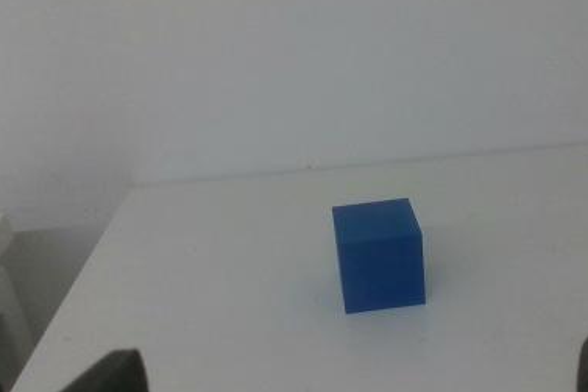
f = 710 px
Input: What's the blue cube at (x=379, y=255)'s width?
Options: 3.1 centimeters | 5.0 centimeters | 8.0 centimeters | 12.6 centimeters
Output: 5.0 centimeters
